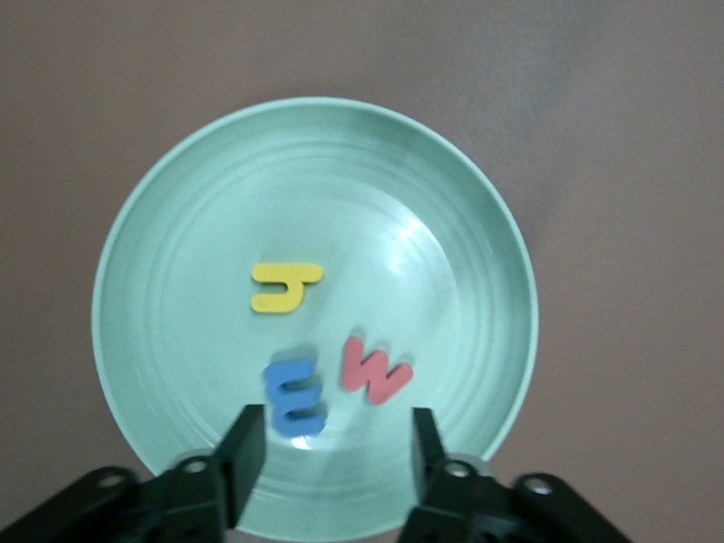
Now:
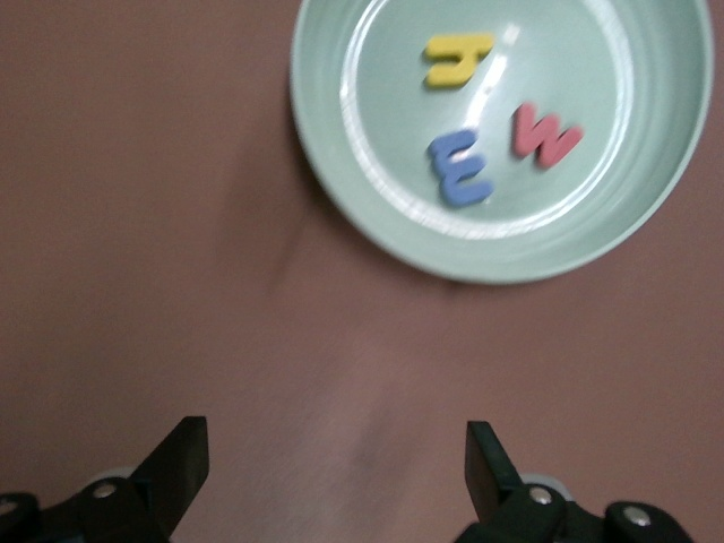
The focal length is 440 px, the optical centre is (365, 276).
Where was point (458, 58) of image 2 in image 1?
[286, 285]
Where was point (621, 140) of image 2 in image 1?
[458, 377]
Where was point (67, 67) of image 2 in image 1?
out of view
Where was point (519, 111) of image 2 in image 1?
[347, 346]
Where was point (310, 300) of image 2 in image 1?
hidden
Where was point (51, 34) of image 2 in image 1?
out of view
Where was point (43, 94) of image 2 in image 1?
out of view
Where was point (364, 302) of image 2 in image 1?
hidden
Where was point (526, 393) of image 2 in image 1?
out of view
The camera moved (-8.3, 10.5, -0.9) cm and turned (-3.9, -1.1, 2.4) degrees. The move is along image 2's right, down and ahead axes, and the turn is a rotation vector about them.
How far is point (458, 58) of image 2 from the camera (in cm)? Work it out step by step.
In image 1: (286, 285)
Lens distortion: small
With the camera's turn undone = (286, 285) rotated by (3.9, 1.1, -2.4) degrees = (294, 258)
Disparity in y = 258 - 58 = 200 px
Pixels from centre = 258 - 276 = -18 px
Depth = (focal length × move down - pixels from centre × move ahead) / disparity = (440 × 10.5 - (-18) × (-0.9)) / 200 = (4620 - 16.2) / 200 = 4603.8 / 200 = 23.0 cm
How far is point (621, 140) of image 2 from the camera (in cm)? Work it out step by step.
In image 1: (458, 377)
Lens distortion: small
With the camera's turn undone = (458, 377) rotated by (3.9, 1.1, -2.4) degrees = (469, 342)
Disparity in y = 342 - 140 = 202 px
Pixels from centre = 342 - 276 = 66 px
Depth = (focal length × move down - pixels from centre × move ahead) / disparity = (440 × 10.5 - 66 × (-0.9)) / 202 = (4620 - (-59.4)) / 202 = 4679.4 / 202 = 23.2 cm
